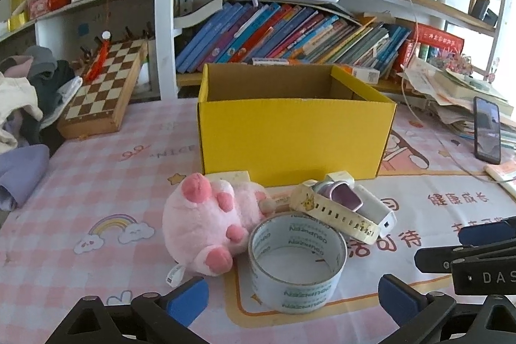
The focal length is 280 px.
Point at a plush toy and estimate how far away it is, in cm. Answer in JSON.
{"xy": [208, 220], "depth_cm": 21.4}
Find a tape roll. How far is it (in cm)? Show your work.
Pixel: (297, 256)
Endpoints: (274, 309), (311, 217)
Apparent span = sqrt((311 - 274)**2 + (309 - 217)**2) = 99 px
True span ~ 8.9 cm
Depth = focal length * true span / apparent span = 280 * 8.9 / 99 = 25.2 cm
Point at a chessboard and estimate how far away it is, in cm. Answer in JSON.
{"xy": [98, 107], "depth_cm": 41.6}
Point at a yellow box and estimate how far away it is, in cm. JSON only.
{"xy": [282, 124], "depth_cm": 29.9}
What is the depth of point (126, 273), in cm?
23.5
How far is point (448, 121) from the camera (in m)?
0.583
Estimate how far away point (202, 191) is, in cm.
21.2
